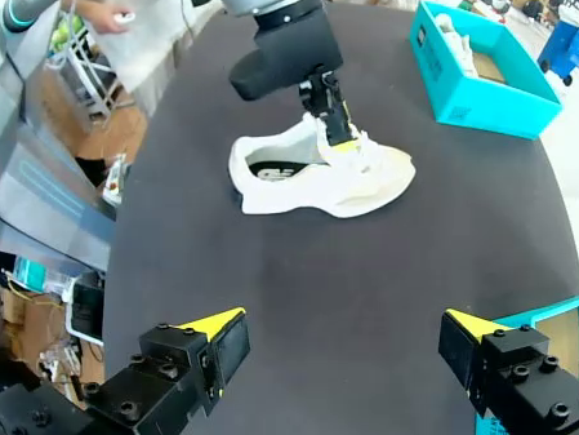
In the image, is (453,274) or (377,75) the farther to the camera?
(377,75)

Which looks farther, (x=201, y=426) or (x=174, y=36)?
(x=174, y=36)

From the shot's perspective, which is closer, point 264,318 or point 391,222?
point 264,318

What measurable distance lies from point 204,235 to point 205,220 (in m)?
0.03

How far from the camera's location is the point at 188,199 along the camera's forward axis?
1.528ft

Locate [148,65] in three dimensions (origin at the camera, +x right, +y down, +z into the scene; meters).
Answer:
(-0.519, -0.510, 0.746)

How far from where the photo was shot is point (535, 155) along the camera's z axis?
439 mm

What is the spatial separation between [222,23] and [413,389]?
105.1 centimetres

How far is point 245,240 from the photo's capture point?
0.43m

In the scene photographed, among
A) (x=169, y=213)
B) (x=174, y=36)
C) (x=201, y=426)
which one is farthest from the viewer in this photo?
(x=174, y=36)

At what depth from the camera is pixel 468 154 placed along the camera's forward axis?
452mm

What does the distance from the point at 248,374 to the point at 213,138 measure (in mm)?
423

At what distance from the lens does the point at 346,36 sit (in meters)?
0.62

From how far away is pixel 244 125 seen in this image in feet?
1.69

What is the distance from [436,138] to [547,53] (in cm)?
315.3

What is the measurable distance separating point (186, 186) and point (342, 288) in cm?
32.6

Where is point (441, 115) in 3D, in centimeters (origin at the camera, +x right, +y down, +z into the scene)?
(30.3, -21.3, 46.5)

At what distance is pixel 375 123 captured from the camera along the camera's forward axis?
49.4cm

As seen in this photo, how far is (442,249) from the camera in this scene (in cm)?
38.9

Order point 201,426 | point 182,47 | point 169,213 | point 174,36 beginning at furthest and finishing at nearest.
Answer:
point 182,47, point 174,36, point 169,213, point 201,426

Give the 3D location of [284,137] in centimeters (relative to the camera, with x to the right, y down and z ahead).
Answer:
(-1.0, -11.7, 39.1)

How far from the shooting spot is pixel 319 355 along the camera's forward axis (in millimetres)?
353

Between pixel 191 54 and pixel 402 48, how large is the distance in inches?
23.50
